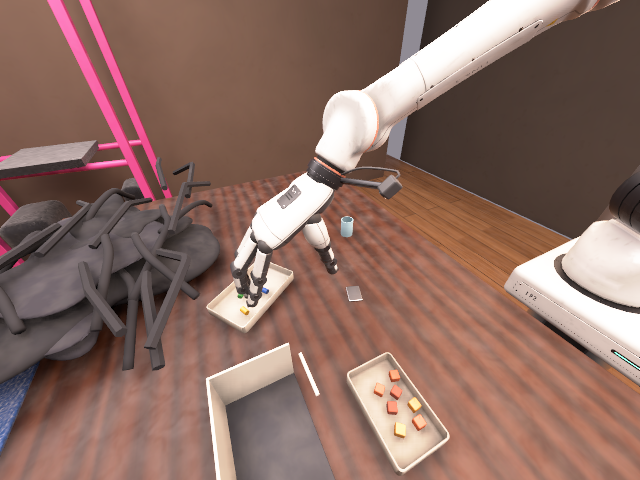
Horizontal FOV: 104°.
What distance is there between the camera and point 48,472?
345 millimetres

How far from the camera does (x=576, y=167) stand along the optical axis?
176.4cm

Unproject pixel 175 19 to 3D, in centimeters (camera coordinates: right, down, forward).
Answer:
(-86.4, -131.8, 149.4)

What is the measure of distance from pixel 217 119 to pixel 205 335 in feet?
5.980

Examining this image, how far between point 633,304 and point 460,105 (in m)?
2.516

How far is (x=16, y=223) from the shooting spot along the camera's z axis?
137.7 cm

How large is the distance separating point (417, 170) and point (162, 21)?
2.645 metres

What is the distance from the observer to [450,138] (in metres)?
2.579

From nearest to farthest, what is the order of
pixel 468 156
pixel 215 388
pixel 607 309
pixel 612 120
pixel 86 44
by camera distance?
pixel 215 388
pixel 607 309
pixel 86 44
pixel 612 120
pixel 468 156

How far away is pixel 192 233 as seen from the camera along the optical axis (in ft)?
2.254

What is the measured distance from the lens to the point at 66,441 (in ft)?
1.222

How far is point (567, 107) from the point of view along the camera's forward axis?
172.2 cm

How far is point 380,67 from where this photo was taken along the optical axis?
218.4 cm

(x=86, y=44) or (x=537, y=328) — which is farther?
(x=86, y=44)

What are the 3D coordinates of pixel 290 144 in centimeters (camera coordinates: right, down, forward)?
(-26.1, -84.4, 220.8)

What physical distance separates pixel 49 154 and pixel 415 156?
10.466 ft

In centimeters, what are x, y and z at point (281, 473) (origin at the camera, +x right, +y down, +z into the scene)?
(-5.2, 31.3, 33.5)

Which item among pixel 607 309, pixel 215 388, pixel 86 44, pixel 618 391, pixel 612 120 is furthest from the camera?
pixel 612 120

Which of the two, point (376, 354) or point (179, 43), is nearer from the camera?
point (376, 354)

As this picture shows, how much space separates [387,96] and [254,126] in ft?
6.296

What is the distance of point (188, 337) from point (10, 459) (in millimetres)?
258

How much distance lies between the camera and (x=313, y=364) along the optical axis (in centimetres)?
45.7

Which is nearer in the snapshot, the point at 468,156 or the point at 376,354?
the point at 376,354
